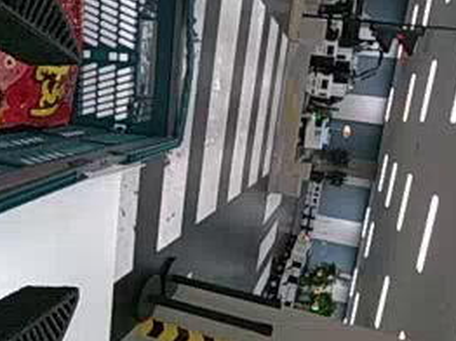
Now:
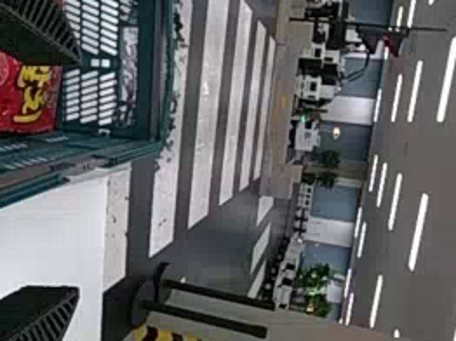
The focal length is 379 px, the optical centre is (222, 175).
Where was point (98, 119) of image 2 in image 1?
[114, 114]
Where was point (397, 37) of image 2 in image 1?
[412, 35]
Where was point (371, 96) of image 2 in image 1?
[383, 95]
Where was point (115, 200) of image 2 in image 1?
[125, 194]
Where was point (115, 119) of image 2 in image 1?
[132, 114]
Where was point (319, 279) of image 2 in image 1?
[325, 278]
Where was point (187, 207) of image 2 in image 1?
[195, 203]
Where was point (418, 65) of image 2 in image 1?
[432, 64]
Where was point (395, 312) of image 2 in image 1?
[401, 313]
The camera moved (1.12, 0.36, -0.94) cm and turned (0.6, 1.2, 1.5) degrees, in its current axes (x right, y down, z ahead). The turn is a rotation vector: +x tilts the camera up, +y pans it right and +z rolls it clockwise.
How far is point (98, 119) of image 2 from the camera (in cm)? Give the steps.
Match in image 1: (114, 114)
Lens distortion: small
Corrected for the turn = (114, 114) rotated by (-0.6, -1.2, -1.5) degrees = (104, 121)
Shift in x = 104 − 98 = 6 px, too small to triangulate
Depth by eye ≈ 48.3 cm
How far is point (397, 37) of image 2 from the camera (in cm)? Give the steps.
Match in image 1: (412, 35)
Lens distortion: small
Corrected for the turn = (412, 35) rotated by (-0.6, -1.2, -1.5) degrees = (398, 36)
Shift in x = 398 − 397 = 1 px, too small to triangulate
Depth by eye ≈ 575.7 cm
